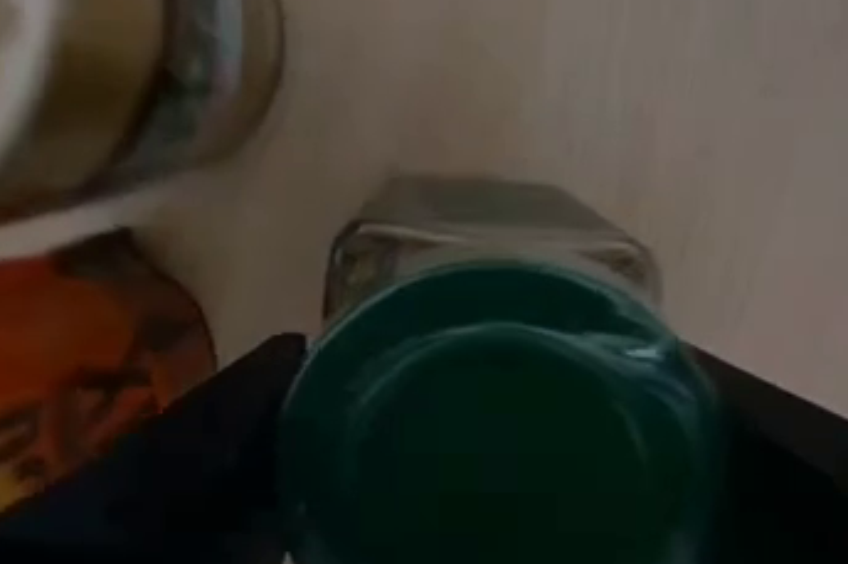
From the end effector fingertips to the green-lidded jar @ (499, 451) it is 3.2cm.
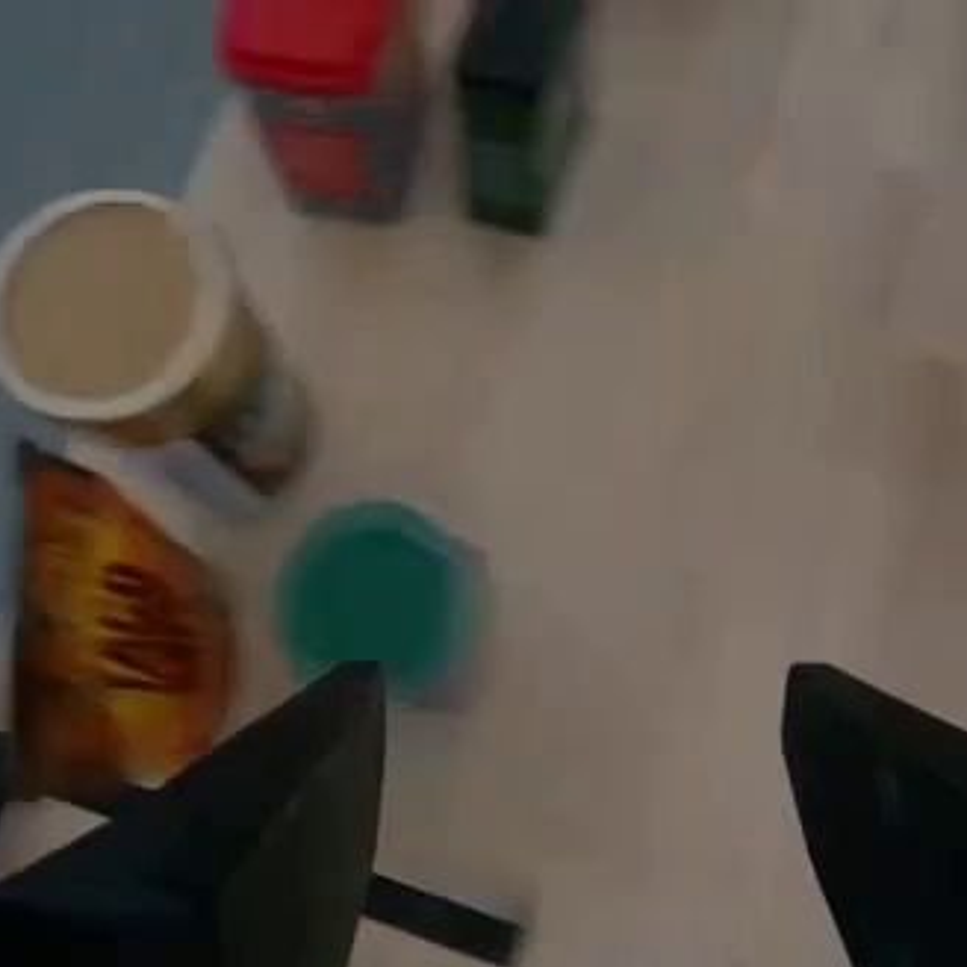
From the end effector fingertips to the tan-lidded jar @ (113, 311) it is 15.8cm.
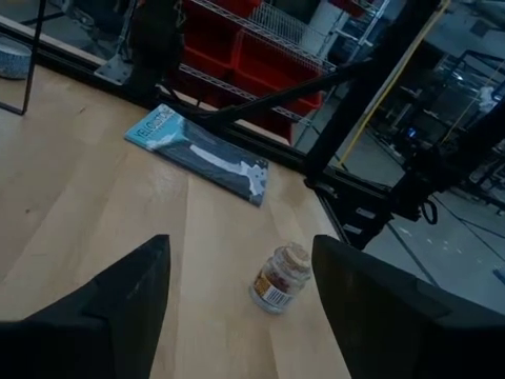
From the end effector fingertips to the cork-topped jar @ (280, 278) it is 21.0cm.
